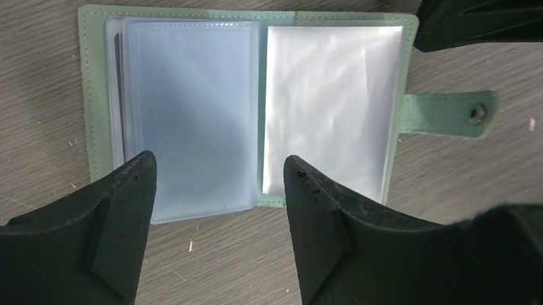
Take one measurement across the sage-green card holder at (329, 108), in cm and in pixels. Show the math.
Actual span ~ 18.5 cm
Edges: (85, 113), (491, 124)
Span in the image = sqrt((491 - 85)**2 + (124 - 113)**2) = 406 px
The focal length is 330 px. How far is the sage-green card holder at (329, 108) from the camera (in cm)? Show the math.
Depth = focal length * actual span / span in the image = 330 * 18.5 / 406 = 15.0 cm
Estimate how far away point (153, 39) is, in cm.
14.7
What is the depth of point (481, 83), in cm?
20.1
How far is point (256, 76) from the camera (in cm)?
16.3
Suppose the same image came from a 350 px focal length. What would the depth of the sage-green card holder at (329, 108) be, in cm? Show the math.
Depth = focal length * actual span / span in the image = 350 * 18.5 / 406 = 15.9 cm
